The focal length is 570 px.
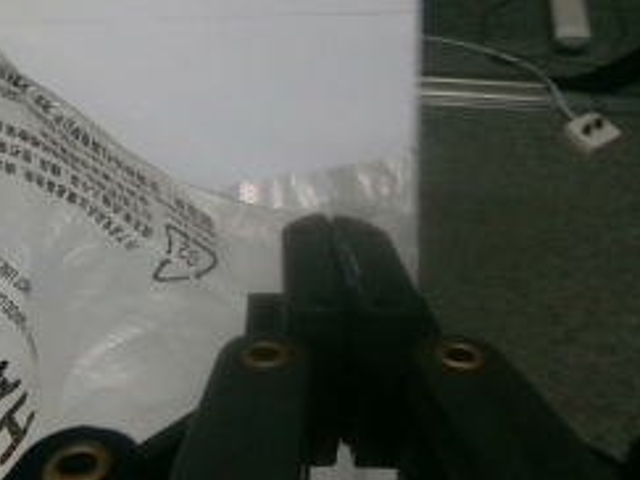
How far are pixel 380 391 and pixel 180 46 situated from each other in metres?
0.191

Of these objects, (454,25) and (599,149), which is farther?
(454,25)

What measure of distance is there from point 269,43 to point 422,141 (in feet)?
3.163

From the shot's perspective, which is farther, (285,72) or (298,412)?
(285,72)

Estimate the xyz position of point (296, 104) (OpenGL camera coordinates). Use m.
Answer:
(-0.009, 0.048, -0.204)

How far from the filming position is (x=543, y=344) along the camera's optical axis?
0.898 m

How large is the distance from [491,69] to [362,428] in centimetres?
126.7

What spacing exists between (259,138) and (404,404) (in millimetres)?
135

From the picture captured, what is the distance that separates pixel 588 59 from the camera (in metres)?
1.222

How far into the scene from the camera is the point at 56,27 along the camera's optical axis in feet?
0.807

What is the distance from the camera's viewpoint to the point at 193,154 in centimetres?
19.5

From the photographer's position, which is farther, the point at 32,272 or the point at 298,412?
the point at 32,272

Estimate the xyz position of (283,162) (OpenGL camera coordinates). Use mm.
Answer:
(-12, 26, -189)

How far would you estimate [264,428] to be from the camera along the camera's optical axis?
0.061m

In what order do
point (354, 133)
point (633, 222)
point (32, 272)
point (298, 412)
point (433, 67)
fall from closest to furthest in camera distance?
point (298, 412), point (32, 272), point (354, 133), point (633, 222), point (433, 67)

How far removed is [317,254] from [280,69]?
0.133 meters

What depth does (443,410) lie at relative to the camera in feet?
0.210

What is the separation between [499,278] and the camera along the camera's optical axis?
0.967 m

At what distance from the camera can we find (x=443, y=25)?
1329 millimetres

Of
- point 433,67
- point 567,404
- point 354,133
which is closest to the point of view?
point 354,133

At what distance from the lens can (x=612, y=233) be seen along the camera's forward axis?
1.011 meters

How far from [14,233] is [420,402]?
0.466 feet

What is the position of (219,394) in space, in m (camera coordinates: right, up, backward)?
(-0.012, -0.018, -0.066)
